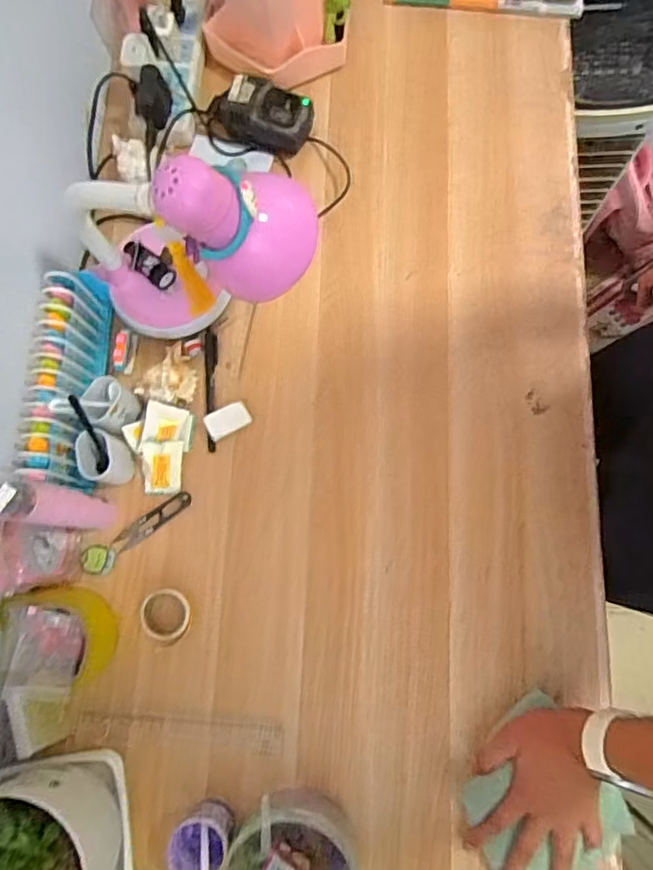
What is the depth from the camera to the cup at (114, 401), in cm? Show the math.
Edge pixels: (93, 381), (137, 421)
Real size parallel to the image plane ≈ 6.4 cm
Size in the image = √((137 − 93)² + (421 − 381)²) = 59 px
Focal length ≈ 570 px
Depth = focal length × real size / size in the image = 570 × 6.4 / 59 = 61.8 cm
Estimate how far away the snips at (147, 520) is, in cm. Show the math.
Edge pixels: (114, 550), (189, 493)
Real size parallel to the image plane ≈ 10.2 cm
Size in the image = √((189 − 114)² + (550 − 493)²) = 94 px
Depth = focal length × real size / size in the image = 570 × 10.2 / 94 = 61.9 cm
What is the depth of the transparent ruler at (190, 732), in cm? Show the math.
Edge pixels: (72, 728), (283, 736)
Real size parallel to the image plane ≈ 21.1 cm
Size in the image = √((283 − 72)² + (736 − 728)²) = 211 px
Depth = focal length × real size / size in the image = 570 × 21.1 / 211 = 57.0 cm
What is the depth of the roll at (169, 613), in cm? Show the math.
Edge pixels: (166, 588), (166, 645)
Real size parallel to the image plane ≈ 5.8 cm
Size in the image = 645 − 588 = 57 px
Depth = focal length × real size / size in the image = 570 × 5.8 / 57 = 58.0 cm
